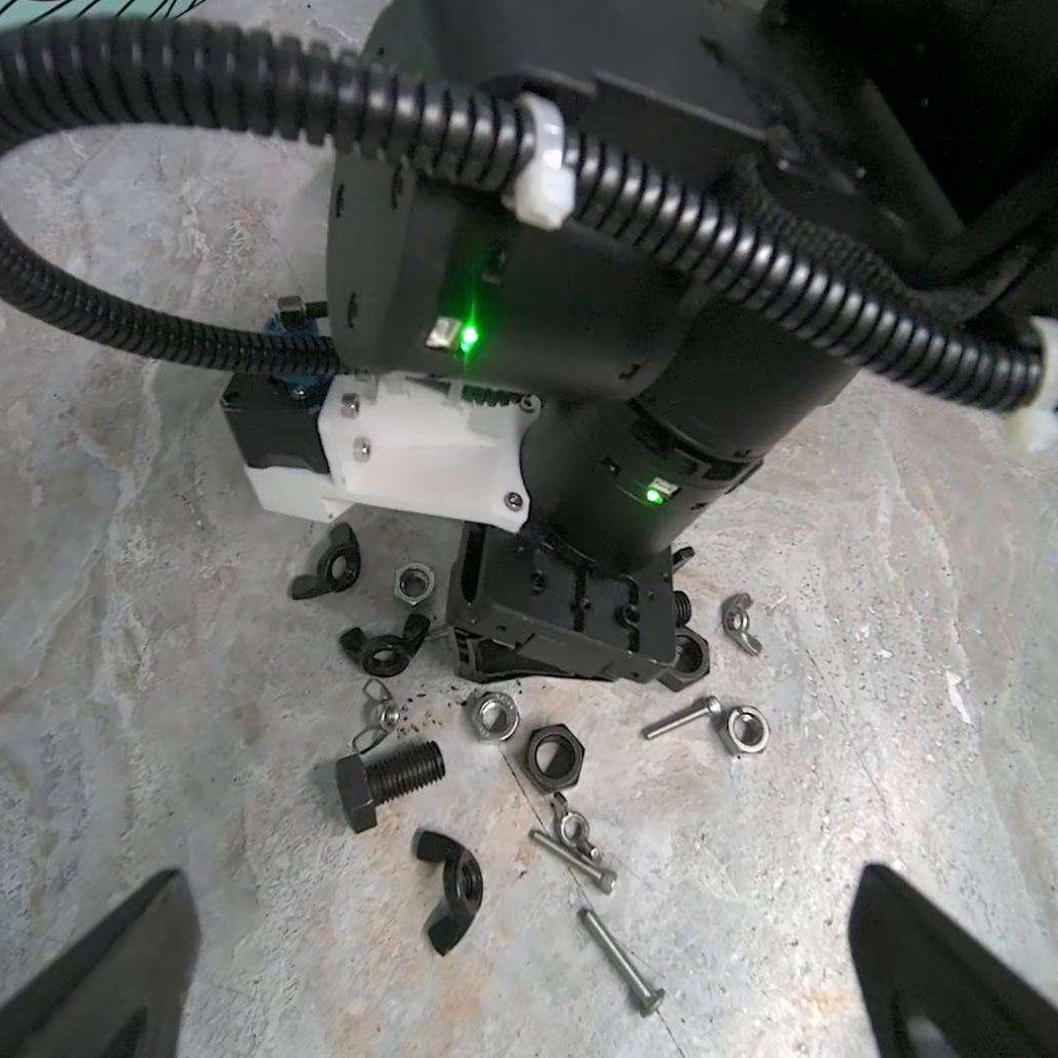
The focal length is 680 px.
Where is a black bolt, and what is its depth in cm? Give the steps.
Location: (400, 774)
Edges: (340, 797), (445, 769)
Size in the image = √((445 - 340)² + (797 - 769)²) = 109 px
Real size ≈ 4.1 cm
Depth = focal length · real size / size in the image = 680 · 4.1 / 109 = 25.6 cm
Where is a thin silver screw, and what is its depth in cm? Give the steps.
Location: (704, 706)
Edges: (644, 728), (721, 704)
Size in the image = √((721 - 644)² + (728 - 704)²) = 81 px
Real size ≈ 3.5 cm
Depth = focal length · real size / size in the image = 680 · 3.5 / 81 = 29.4 cm
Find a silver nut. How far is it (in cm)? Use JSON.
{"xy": [413, 583], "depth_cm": 31.9}
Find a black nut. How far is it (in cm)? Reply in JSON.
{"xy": [555, 752], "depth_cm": 29.0}
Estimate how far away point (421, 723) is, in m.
0.29
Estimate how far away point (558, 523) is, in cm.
20.0
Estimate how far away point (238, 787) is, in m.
0.28
